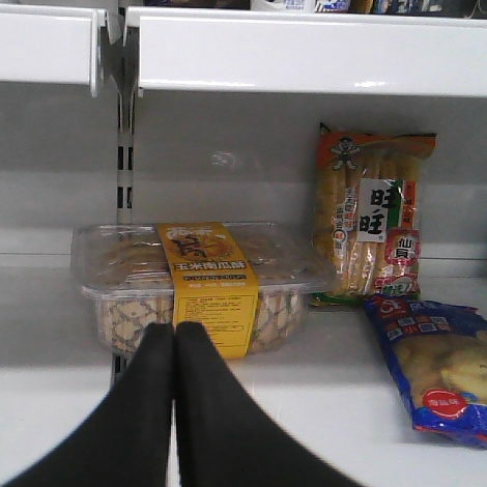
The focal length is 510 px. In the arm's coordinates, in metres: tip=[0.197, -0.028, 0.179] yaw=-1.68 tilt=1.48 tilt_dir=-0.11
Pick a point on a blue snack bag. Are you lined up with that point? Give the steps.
Blue snack bag: at (445, 354)
Where the gripper would land if it went straight down: (168, 462)
Gap right in the image ≈ 0.242 m
Gap up in the image ≈ 0.252 m
Image right, in the arm's axes = (cos(yaw), sin(yaw)) = (cos(-1.68), sin(-1.68)) = (-0.109, -0.994)
Image up, in the arm's axes = (-sin(yaw), cos(yaw)) = (0.994, -0.109)
Move = gap right * image right + gap up * image up = 0.242 * (-0.109, -0.994) + 0.252 * (0.994, -0.109) = (0.224, -0.268) m
Goal = tip + move = (0.197, -0.028) + (0.224, -0.268) = (0.421, -0.296) m
Length of the move = sqrt(0.224^2 + (-0.268)^2) = 0.349 m
Lined up (within 0.02 m)? 0.349 >= 0.02, so no
